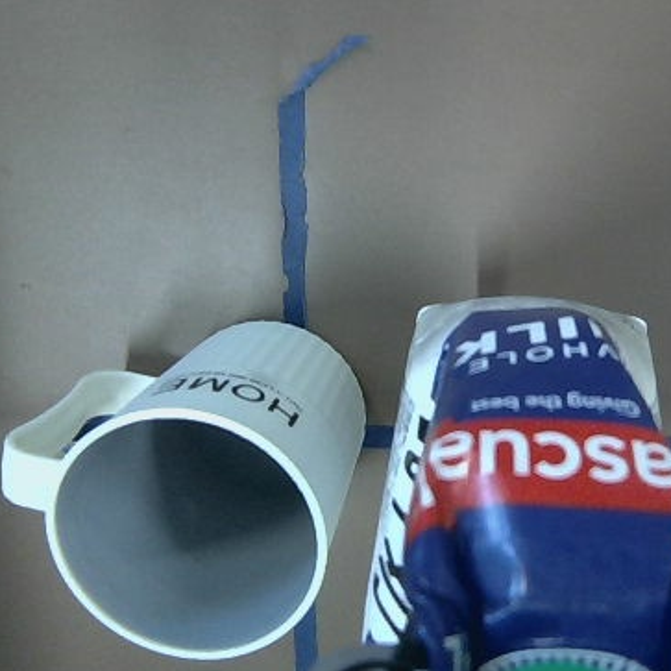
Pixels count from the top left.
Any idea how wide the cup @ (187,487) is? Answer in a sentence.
The width of the cup @ (187,487) is 11.9 cm.
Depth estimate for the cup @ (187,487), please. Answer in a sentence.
The cup @ (187,487) lies at roughly 32.2 cm from the camera.
